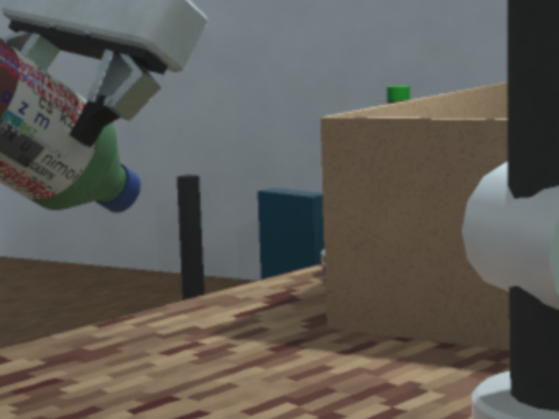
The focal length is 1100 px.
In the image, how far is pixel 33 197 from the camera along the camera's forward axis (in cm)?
65.6

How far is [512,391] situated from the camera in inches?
32.51

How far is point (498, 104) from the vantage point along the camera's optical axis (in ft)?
5.09

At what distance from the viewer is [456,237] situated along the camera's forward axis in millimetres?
1063

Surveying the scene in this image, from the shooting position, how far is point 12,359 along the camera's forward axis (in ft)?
3.56

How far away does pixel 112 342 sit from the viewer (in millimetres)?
1129

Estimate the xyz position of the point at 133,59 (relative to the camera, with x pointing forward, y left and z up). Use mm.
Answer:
(626, 83, 86)

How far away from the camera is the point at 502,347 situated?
1057 millimetres

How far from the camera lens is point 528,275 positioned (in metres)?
0.77

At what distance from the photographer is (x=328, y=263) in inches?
44.91

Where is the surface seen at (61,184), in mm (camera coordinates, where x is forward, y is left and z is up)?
(645, 128, 15)
